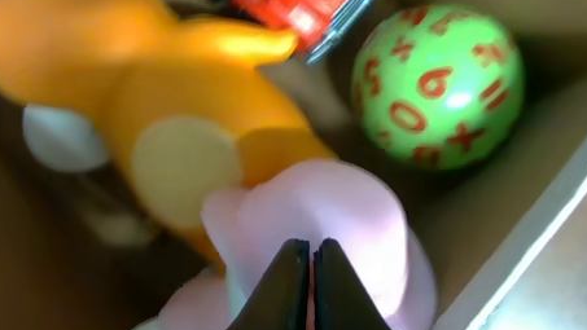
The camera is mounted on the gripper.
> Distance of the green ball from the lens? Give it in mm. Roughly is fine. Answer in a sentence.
Relative to the camera, the green ball sits at a depth of 144 mm.
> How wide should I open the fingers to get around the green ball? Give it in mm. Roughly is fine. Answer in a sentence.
The width of the green ball is 63 mm.
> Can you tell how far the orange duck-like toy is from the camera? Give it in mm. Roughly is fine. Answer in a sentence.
The depth of the orange duck-like toy is 140 mm.
